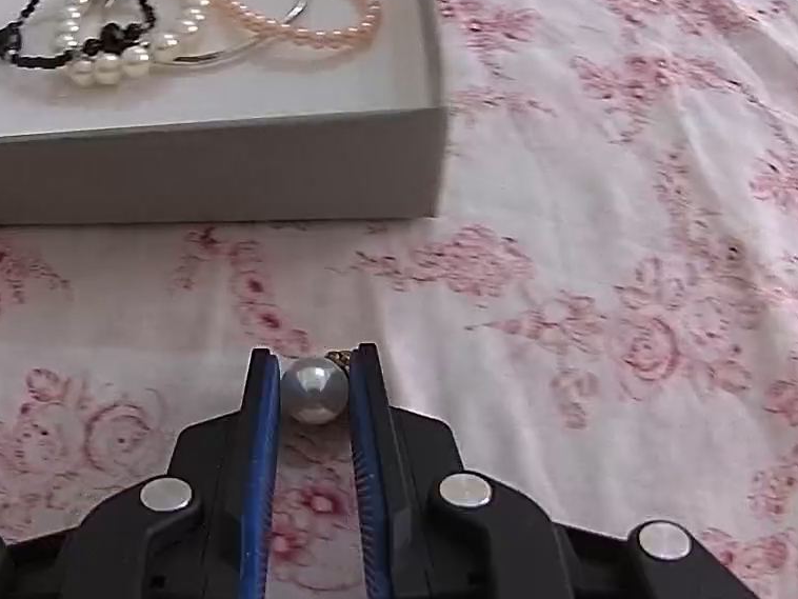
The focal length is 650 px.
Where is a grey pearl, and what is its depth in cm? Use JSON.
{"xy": [313, 387], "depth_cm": 11.8}
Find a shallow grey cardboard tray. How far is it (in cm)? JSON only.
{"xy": [377, 164], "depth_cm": 13.7}
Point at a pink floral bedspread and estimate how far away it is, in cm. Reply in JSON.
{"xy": [792, 255], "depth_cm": 13.6}
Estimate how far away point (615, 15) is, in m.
0.20
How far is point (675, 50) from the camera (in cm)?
19.0
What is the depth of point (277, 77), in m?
0.19
